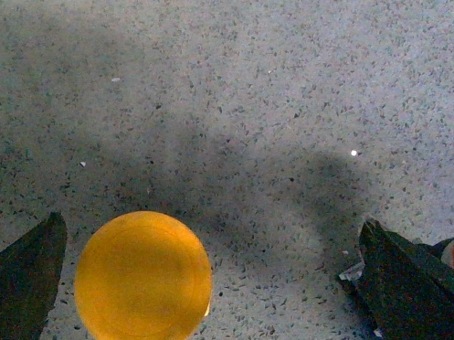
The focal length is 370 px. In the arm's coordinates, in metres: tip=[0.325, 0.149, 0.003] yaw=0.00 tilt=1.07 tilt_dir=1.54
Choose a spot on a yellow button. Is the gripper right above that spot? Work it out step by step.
Yellow button: pixel (143, 285)
Going straight down, the gripper lands at: (208, 230)
Error right in the picture: about -0.017 m
Error up in the picture: about -0.015 m
Picture right, in the arm's axes = (cos(yaw), sin(yaw)) = (cos(0.00), sin(0.00)) = (1.000, 0.000)
Picture up, in the arm's axes = (-sin(yaw), cos(yaw)) = (0.000, 1.000)
Move = error right * picture right + error up * picture up = -0.017 * (1.000, 0.000) + (-0.015) * (0.000, 1.000) = (-0.017, -0.015) m
Goal = tip + move = (0.325, 0.149) + (-0.017, -0.015) = (0.308, 0.134) m
Length of the move = sqrt((-0.017)^2 + (-0.015)^2) = 0.023 m
Lined up (within 0.02 m)? 0.023 >= 0.02, so no
